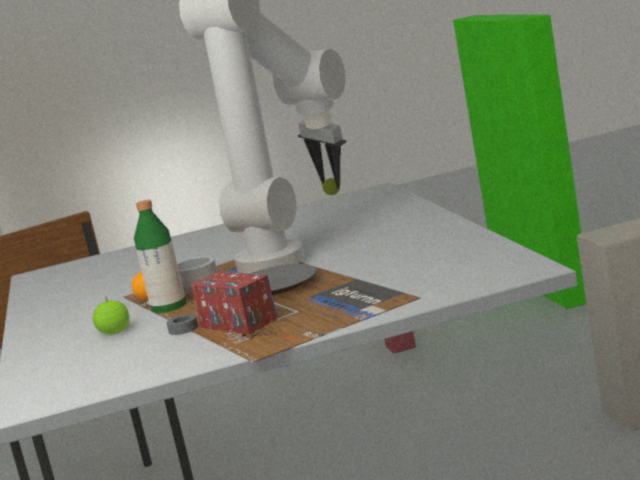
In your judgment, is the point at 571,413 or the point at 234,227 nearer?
the point at 234,227

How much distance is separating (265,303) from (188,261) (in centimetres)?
41.3

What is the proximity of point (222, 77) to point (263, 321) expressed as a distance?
0.537 metres

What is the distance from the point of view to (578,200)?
5634mm

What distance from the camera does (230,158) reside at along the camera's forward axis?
7.191ft

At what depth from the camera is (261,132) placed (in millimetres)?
2181

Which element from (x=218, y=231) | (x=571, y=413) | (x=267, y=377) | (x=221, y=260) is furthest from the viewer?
(x=267, y=377)

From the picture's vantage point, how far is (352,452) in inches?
130.07

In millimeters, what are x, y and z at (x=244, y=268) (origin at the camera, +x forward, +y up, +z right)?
(2215, -58, -154)

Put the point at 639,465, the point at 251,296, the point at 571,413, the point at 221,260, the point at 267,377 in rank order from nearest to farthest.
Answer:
the point at 251,296 < the point at 221,260 < the point at 639,465 < the point at 571,413 < the point at 267,377

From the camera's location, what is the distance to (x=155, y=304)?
6.840ft

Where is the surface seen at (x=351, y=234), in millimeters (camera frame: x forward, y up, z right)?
(2392, 12, 69)

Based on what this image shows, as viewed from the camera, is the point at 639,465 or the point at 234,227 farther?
the point at 639,465

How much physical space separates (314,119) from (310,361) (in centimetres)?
190.6

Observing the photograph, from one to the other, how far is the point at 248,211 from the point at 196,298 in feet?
1.023

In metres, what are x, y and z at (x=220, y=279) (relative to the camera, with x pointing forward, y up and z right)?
(1.917, -0.070, -0.175)

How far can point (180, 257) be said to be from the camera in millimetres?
2499

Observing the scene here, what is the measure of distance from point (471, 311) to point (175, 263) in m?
0.598

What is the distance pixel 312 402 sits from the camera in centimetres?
374.1

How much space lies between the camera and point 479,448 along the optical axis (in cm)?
316.4

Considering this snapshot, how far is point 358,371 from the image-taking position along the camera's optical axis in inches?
154.90

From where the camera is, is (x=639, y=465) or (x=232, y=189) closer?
(x=232, y=189)

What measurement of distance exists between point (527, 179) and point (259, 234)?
86.07 inches
